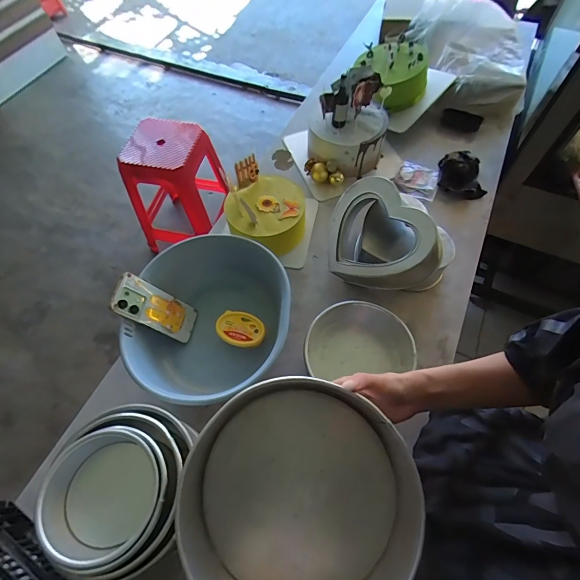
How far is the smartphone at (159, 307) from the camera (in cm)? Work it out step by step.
Edges: (115, 289), (193, 328)
Actual span across the line of sight ≈ 16.2 cm
Span in the image = √((193 - 115)² + (328 - 289)²) = 87 px
Focal length ≈ 340 px
Distance = focal length · actual span / span in the image = 340 · 16.2 / 87 = 63.3 cm
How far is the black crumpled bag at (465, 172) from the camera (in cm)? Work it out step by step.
Edges: (467, 150), (467, 199)
Actual span across the line of sight ≈ 12.3 cm
Span in the image = 199 - 150 = 49 px
Distance = focal length · actual span / span in the image = 340 · 12.3 / 49 = 85.3 cm
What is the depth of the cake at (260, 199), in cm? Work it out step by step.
Edges: (227, 194), (304, 234)
Actual span across the line of sight ≈ 19.1 cm
Span in the image = √((304 - 227)² + (234 - 194)²) = 87 px
Distance = focal length · actual span / span in the image = 340 · 19.1 / 87 = 74.6 cm
